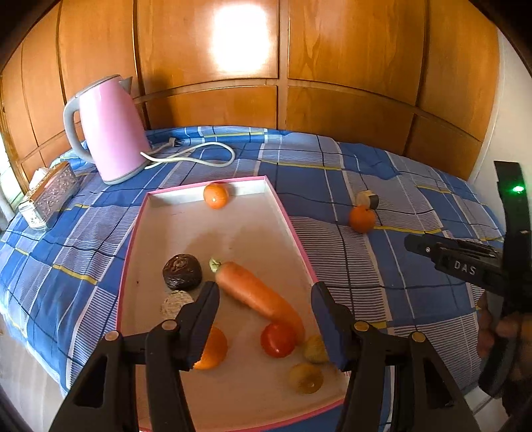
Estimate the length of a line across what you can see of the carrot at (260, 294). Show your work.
Actual size ≈ 2.4 cm
Opposite edges: (251, 308), (267, 286)
Size in the image = √((267 - 251)² + (308 - 286)²) = 27 px
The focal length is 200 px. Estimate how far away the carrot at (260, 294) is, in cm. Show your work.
Depth = focal length · actual size / size in the image = 200 · 2.4 / 27 = 17.8 cm
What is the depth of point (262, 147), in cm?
43.9
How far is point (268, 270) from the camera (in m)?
0.22
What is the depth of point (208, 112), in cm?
46.2
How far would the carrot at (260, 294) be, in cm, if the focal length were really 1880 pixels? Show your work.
Depth = focal length · actual size / size in the image = 1880 · 2.4 / 27 = 167.1 cm
